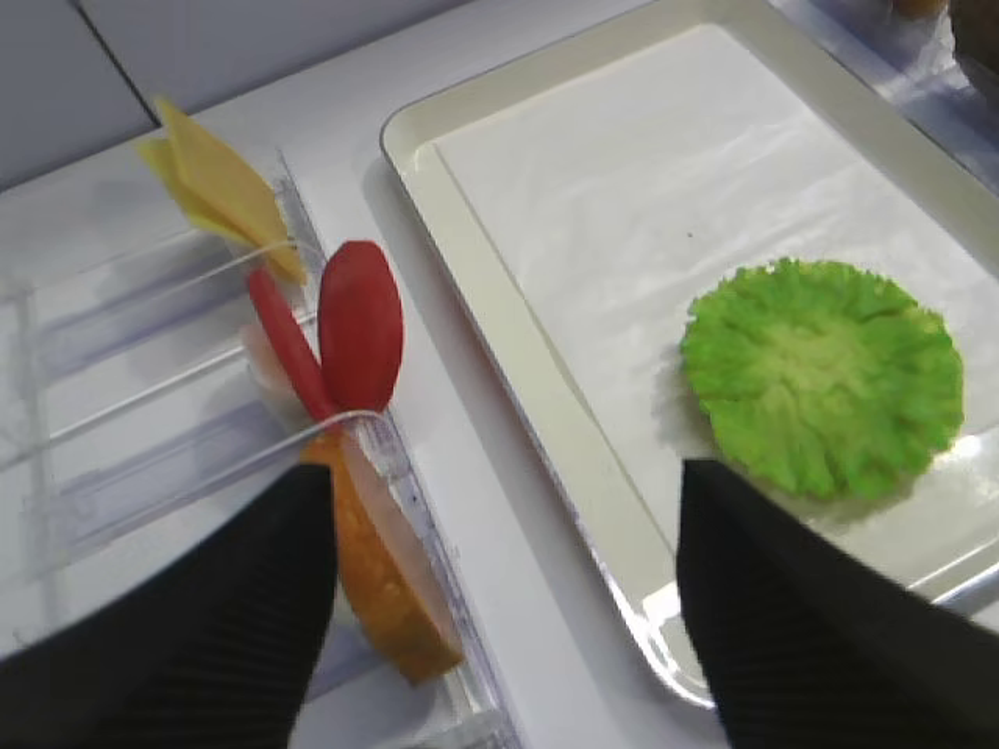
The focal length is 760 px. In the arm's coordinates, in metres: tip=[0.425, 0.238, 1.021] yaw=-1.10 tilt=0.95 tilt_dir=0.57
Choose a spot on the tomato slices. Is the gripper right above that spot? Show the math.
Tomato slices: pixel (347, 337)
Spot straight below the gripper: (576, 701)
Gap right in the picture ≈ -0.093 m
Gap up in the picture ≈ 0.147 m
Picture right, in the arm's axes = (cos(yaw), sin(yaw)) = (cos(-1.10), sin(-1.10)) = (0.454, -0.891)
Picture up, in the arm's axes = (-sin(yaw), cos(yaw)) = (0.891, 0.454)
Move = gap right × picture right + gap up × picture up = -0.093 × (0.454, -0.891) + 0.147 × (0.891, 0.454) = (0.089, 0.150) m
New position = tip + move = (0.425, 0.238) + (0.089, 0.150) = (0.514, 0.388) m
Distance to move = √(0.089² + 0.150²) = 0.174 m
Lined up (within 0.02 m)? 0.174 ≥ 0.02, so no
